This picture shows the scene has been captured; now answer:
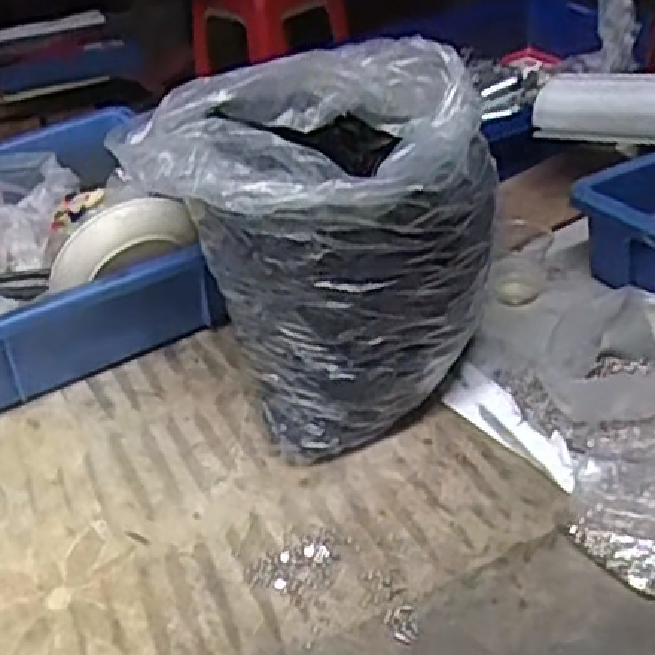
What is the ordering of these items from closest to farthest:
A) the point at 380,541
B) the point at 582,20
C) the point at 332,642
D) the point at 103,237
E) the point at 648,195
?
the point at 332,642 → the point at 380,541 → the point at 103,237 → the point at 648,195 → the point at 582,20

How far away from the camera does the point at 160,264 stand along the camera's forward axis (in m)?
0.65

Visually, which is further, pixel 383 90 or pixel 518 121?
pixel 518 121

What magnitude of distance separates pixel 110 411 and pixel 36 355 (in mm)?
64

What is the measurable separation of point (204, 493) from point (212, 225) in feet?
0.53

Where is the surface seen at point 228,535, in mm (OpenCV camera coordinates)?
(-57, 120, 528)

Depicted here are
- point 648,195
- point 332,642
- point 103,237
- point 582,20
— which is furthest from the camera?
point 582,20

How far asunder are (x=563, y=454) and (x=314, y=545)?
0.16 meters

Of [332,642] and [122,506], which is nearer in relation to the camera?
[332,642]

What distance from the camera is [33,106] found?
8.075 feet

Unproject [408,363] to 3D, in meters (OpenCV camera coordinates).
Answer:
(0.049, 0.022, 0.559)

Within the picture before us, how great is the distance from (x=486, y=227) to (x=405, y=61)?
0.11 m

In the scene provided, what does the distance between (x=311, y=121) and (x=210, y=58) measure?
180.2 cm

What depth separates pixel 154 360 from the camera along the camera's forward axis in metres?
0.68

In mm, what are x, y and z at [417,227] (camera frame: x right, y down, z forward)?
(48, -54, 500)

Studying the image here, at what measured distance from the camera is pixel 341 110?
1.948 feet

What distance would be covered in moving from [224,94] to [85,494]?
0.846 feet

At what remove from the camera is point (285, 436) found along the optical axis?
0.57 metres

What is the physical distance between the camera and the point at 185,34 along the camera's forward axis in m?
2.26

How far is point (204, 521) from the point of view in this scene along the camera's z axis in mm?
542

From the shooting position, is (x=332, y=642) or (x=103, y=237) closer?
(x=332, y=642)

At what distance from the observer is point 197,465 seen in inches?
22.99

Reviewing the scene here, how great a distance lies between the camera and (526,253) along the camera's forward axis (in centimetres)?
72.4
